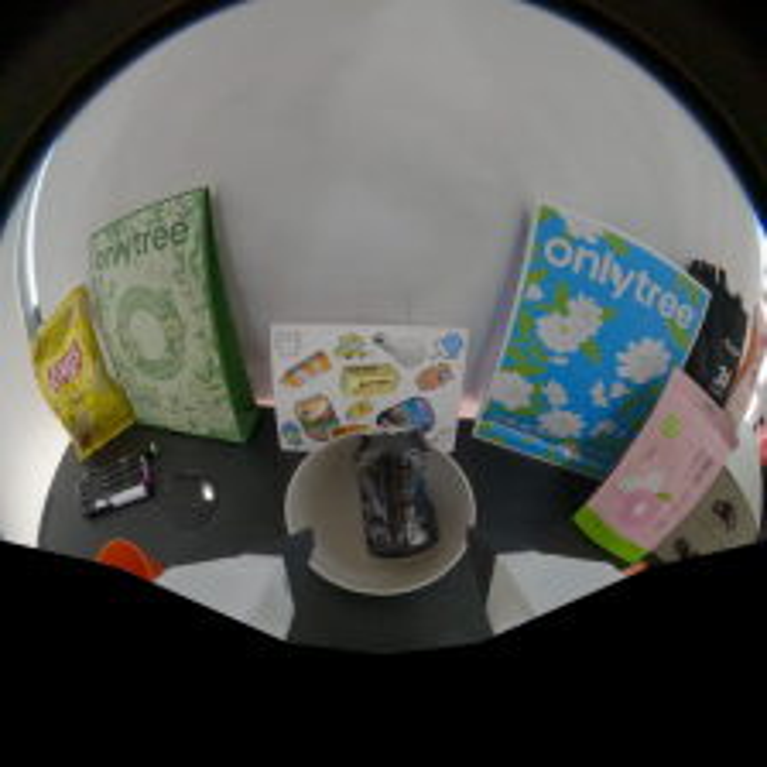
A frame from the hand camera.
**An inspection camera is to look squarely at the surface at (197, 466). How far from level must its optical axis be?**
around 90°

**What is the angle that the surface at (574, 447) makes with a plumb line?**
around 4°

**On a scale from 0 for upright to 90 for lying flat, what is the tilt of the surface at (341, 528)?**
around 54°

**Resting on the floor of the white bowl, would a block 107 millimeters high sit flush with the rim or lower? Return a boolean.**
false

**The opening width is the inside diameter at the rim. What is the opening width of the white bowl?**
around 139 millimeters

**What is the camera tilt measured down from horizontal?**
around 40°

